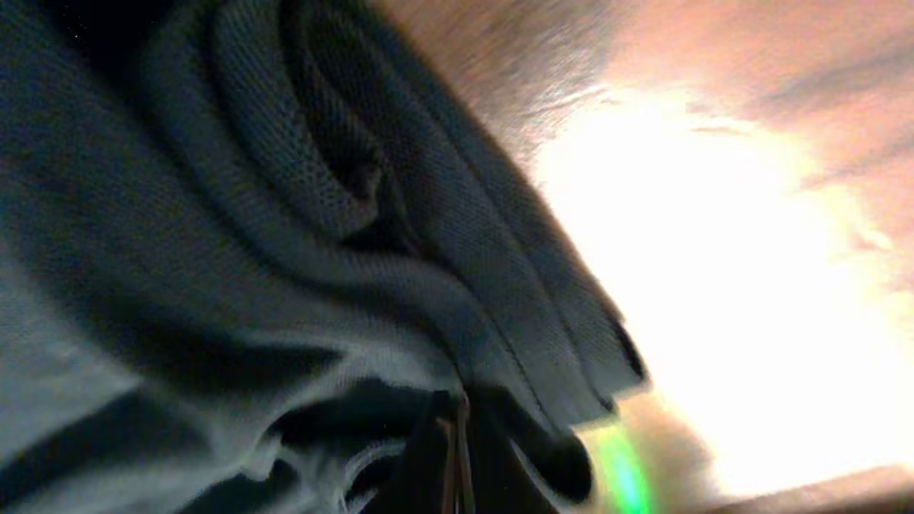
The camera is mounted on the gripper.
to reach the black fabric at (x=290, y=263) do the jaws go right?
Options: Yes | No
No
